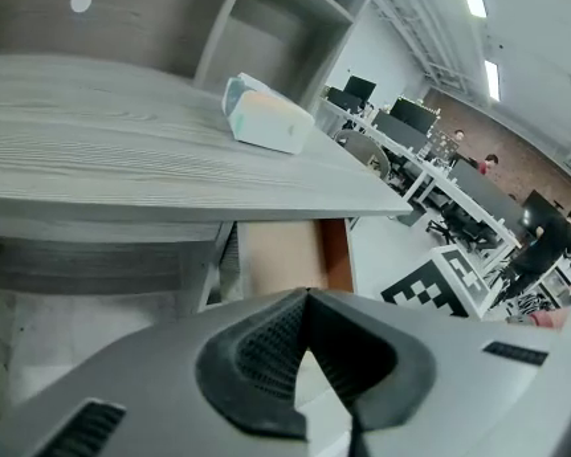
[request] does the spot at pixel (288,58) sit closer to the lens than the spot at pixel (455,168) does
Write 1 for yes and 0 for no.
[reply] 1
[request] Depth to the spot at pixel (399,114), please. (in cm) A rough figure will do.
[reply] approx. 189 centimetres
[request] How far away from the viewer does the spot at pixel (476,228) sit, in cm? A rough figure will do.
[reply] approx. 202 centimetres
[request] depth of the spot at pixel (451,33)
(in cm) A rough figure will do.
[reply] approx. 149 centimetres
[request] The spot at pixel (240,43) closer than the spot at pixel (411,29)? Write 1 for yes and 0 for no.
[reply] 1
